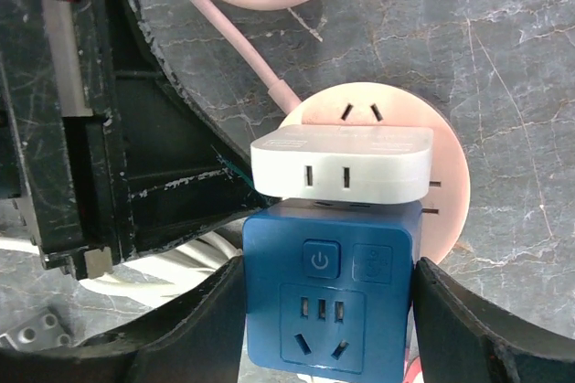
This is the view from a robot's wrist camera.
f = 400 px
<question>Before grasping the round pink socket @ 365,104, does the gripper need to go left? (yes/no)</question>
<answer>No.</answer>
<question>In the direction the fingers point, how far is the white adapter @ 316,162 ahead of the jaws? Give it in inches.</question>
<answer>0.6 in.</answer>
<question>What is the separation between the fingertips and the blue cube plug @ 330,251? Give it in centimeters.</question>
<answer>2.4 cm.</answer>
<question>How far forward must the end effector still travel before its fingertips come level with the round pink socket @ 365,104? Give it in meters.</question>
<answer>The round pink socket @ 365,104 is 0.071 m ahead.</answer>
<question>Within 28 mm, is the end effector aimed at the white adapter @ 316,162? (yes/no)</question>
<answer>No.</answer>
